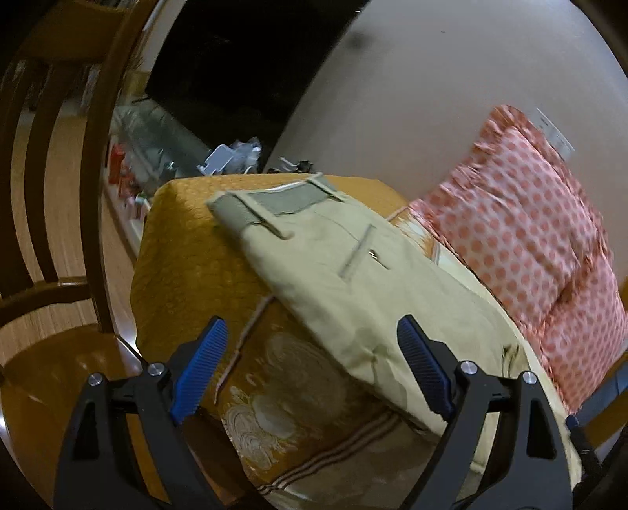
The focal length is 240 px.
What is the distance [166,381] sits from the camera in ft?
0.21

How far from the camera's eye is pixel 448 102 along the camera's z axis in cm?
48.3

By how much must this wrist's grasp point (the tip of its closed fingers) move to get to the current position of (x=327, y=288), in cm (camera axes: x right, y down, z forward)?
(0.8, -1.8, 0.0)

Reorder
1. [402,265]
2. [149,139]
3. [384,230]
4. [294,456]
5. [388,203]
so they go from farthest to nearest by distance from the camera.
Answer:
1. [149,139]
2. [388,203]
3. [384,230]
4. [402,265]
5. [294,456]

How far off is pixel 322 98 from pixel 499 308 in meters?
0.77

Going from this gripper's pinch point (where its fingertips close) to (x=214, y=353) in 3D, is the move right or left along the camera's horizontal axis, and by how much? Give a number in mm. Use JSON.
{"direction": "left", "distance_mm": 43}

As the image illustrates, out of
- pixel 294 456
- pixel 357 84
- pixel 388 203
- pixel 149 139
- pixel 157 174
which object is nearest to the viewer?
pixel 294 456

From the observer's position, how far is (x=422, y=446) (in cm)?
10.0

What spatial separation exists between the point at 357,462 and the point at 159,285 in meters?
0.22

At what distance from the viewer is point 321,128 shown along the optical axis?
0.68 metres

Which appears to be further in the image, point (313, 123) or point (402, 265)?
point (313, 123)

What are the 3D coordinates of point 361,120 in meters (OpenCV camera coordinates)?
(0.144, -0.404, 0.618)

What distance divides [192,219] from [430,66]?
2.425 ft

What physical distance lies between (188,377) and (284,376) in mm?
77

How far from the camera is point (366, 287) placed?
158mm

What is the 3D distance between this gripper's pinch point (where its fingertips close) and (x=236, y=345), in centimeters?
5.8

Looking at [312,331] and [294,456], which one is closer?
[312,331]

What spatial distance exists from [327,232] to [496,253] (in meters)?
0.46

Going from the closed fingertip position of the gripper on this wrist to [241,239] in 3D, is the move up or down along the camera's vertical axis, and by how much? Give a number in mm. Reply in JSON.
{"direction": "up", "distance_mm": 45}

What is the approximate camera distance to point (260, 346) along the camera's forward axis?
138mm

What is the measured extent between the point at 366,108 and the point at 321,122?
152 millimetres

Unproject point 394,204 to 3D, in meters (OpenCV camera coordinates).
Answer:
(0.171, -0.111, 0.479)

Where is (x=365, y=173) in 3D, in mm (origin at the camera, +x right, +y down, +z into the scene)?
(152, -243, 659)

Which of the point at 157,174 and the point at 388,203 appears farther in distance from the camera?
the point at 157,174

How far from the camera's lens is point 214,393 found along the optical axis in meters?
0.17

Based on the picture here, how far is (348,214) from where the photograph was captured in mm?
245

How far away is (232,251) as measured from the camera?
14.2 centimetres
